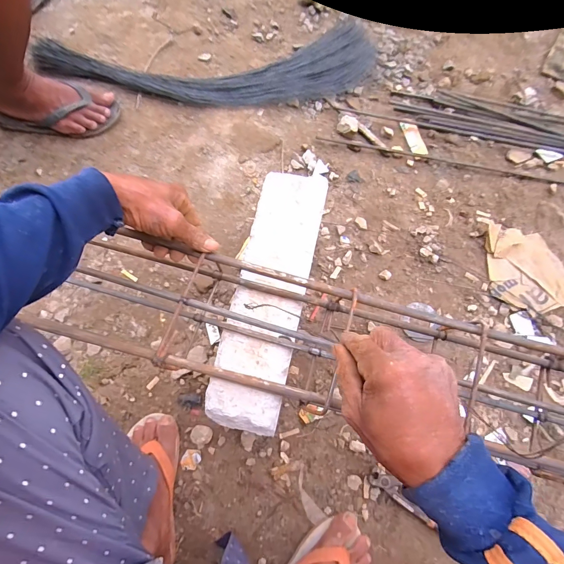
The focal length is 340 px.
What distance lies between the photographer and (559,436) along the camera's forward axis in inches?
22.88

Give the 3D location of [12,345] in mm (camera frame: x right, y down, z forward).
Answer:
(-225, 52, 281)

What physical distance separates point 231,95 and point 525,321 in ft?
2.583

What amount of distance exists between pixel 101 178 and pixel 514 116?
0.939m

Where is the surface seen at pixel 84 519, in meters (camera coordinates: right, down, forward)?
(-0.180, 0.217, 0.308)

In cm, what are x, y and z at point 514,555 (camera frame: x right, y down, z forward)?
(13.9, 16.3, 20.1)

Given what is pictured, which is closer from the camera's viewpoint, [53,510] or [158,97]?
[53,510]

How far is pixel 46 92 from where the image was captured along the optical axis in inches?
27.70

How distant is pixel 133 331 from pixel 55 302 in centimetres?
16.3

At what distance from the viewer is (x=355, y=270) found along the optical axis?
69.0 cm

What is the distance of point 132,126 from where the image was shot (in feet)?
2.533

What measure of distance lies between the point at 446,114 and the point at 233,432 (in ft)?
2.801

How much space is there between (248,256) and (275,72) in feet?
1.863

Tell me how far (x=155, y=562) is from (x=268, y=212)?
0.433 meters

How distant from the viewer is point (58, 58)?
0.788 m

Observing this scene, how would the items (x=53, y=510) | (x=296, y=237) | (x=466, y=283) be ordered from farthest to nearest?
(x=466, y=283)
(x=296, y=237)
(x=53, y=510)

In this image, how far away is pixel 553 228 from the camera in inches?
28.22

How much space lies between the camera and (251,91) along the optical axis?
2.589 feet

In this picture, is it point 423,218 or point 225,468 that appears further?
point 423,218

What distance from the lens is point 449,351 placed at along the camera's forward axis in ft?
2.091

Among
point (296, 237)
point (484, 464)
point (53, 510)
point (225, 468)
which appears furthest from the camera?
point (225, 468)

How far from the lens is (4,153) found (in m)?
0.742

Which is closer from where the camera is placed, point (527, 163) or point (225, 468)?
point (225, 468)
